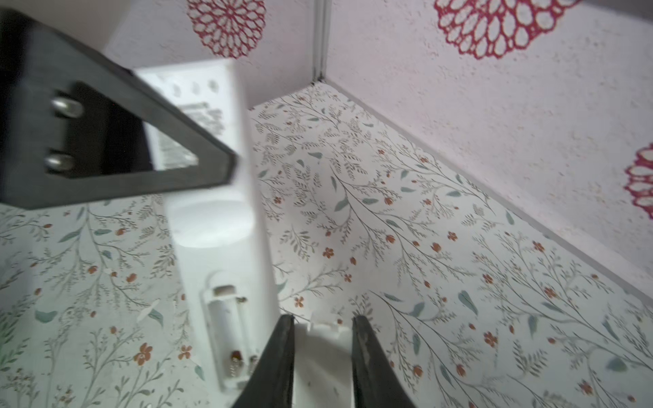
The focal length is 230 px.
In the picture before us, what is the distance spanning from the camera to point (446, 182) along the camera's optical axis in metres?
0.459

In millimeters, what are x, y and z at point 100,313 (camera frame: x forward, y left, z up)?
(283, 278, -134)

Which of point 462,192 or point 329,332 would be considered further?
point 462,192

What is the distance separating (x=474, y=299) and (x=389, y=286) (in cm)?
12.2

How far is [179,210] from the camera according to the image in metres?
0.116

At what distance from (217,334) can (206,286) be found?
1.05 inches

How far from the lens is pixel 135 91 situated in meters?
0.094

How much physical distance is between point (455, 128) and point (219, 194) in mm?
523

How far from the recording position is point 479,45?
0.398 metres

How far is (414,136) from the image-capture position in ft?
1.827

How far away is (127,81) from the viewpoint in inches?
3.66

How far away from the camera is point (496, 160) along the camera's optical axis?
18.08 inches

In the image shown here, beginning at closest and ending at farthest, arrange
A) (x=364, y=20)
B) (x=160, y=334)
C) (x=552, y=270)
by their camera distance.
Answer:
(x=160, y=334), (x=552, y=270), (x=364, y=20)

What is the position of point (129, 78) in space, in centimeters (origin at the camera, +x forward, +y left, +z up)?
(9.6, 8.3, 4.8)

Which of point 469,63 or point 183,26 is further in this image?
point 183,26

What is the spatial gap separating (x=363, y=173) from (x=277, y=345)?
404mm

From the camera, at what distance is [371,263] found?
1.139 feet
